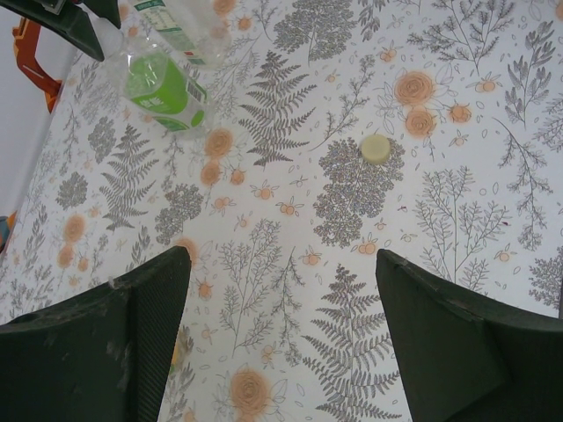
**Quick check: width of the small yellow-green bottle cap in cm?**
2.9

